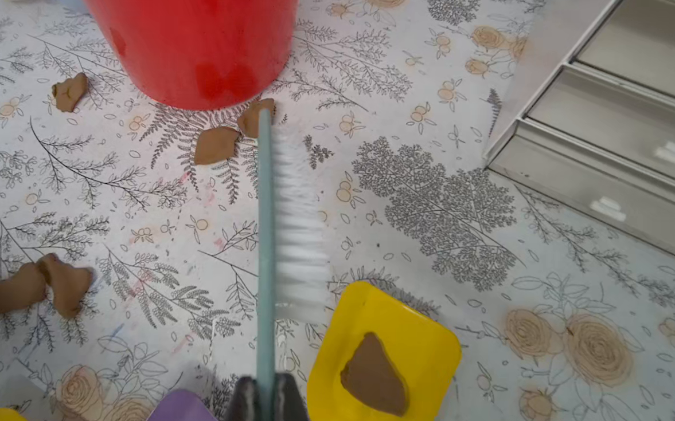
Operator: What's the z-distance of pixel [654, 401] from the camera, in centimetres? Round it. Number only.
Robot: 28
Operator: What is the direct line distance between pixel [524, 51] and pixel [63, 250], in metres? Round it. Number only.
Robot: 0.42
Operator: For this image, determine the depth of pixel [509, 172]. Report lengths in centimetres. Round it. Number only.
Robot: 32
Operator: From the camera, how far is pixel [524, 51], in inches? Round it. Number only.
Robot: 15
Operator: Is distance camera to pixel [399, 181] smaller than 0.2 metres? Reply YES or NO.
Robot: NO
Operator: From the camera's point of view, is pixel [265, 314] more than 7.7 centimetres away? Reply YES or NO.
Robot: YES
